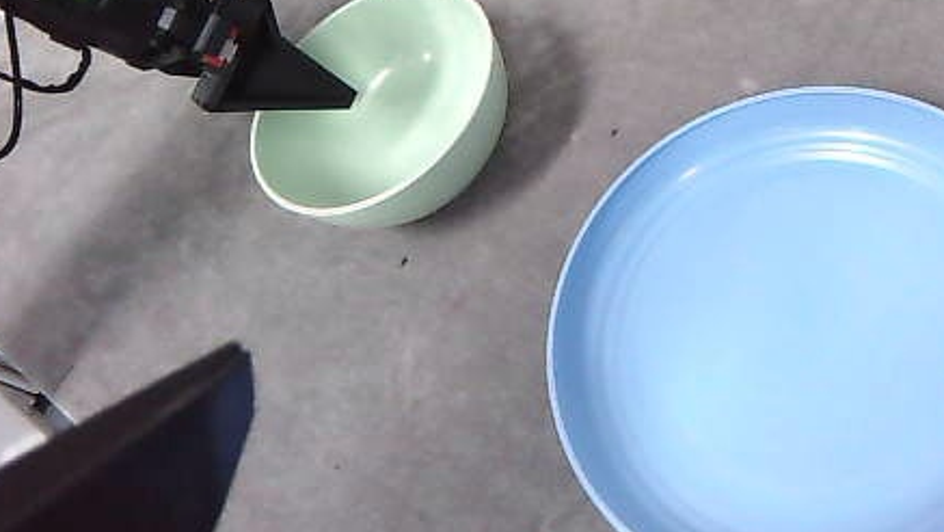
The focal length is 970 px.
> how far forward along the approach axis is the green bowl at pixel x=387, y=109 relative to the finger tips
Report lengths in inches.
15.6 in along the approach axis.
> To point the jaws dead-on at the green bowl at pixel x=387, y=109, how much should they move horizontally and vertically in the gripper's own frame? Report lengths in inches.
Move 4.7 in left and 4.1 in down.
